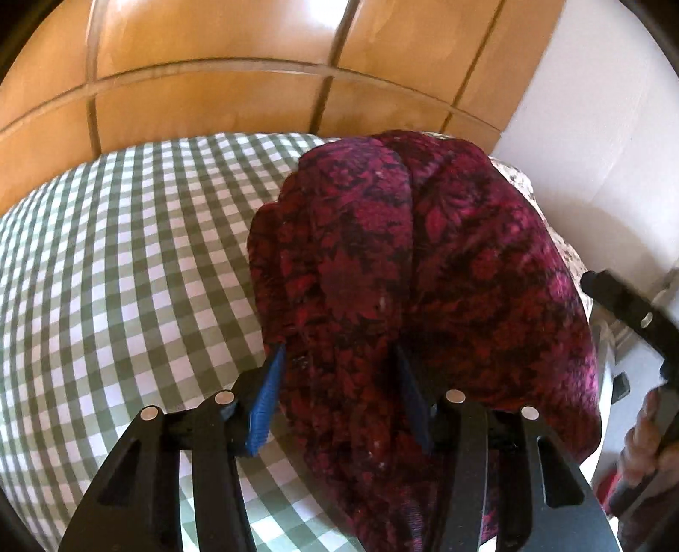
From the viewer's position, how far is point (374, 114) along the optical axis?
54.2cm

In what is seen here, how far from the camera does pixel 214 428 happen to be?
6.3cm

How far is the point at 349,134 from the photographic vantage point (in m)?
0.561

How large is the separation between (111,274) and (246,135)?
13.24 inches

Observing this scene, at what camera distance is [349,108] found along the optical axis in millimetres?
499

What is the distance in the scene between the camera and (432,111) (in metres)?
0.605

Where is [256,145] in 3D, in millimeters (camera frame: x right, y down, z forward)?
(-139, -221, 390)

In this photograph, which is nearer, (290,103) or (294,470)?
(294,470)

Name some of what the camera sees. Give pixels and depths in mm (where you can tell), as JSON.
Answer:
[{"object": "glossy wooden headboard", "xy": [211, 82], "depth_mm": 316}, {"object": "green-and-white checked bed cover", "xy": [125, 274], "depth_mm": 200}, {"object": "white wall", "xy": [596, 124]}]

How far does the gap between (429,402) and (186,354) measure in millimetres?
184

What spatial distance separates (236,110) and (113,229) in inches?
12.08

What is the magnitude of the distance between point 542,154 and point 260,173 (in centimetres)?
109.9

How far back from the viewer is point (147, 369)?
15.8 cm

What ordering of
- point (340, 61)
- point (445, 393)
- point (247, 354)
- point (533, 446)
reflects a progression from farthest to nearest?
point (340, 61) > point (247, 354) > point (445, 393) > point (533, 446)

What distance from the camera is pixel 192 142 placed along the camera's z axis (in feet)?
1.171

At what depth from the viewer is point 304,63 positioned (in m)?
0.368

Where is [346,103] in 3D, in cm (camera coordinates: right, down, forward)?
(1.7, -37.6, 48.5)

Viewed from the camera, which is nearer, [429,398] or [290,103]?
[429,398]
